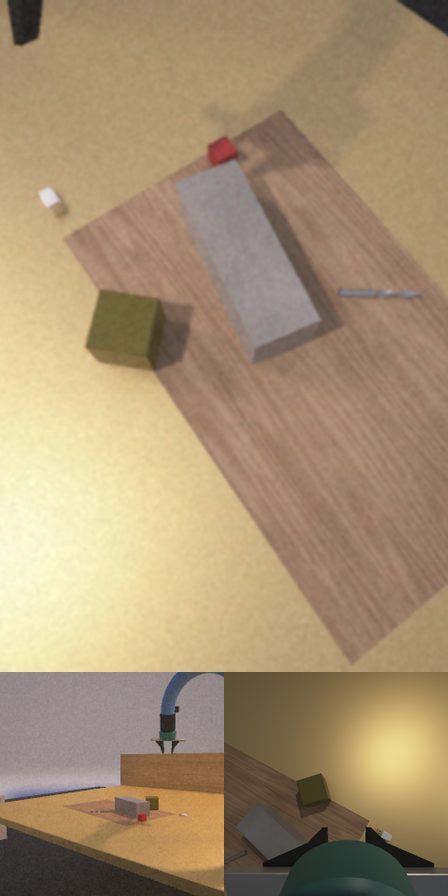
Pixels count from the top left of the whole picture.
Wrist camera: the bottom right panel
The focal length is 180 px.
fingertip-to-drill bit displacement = Left by 25 cm; down by 17 cm; forward by 21 cm
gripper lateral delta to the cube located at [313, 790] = Left by 7 cm
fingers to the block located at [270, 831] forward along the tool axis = 18 cm
